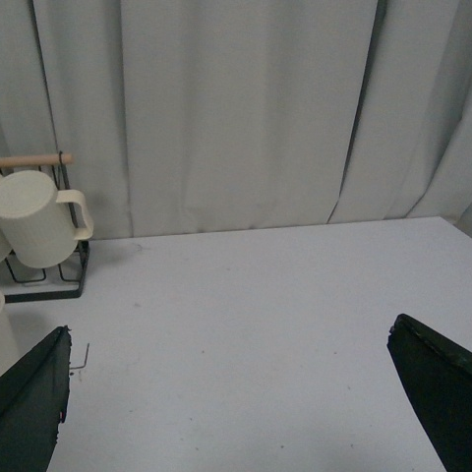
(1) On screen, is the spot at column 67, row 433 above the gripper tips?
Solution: no
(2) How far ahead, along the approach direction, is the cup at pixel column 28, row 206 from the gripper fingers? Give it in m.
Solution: 0.312
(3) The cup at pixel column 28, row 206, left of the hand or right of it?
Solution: left
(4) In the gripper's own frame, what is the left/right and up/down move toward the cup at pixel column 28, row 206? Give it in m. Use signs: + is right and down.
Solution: [-0.178, 0.111]
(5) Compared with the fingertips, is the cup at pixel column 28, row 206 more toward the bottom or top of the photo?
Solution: top
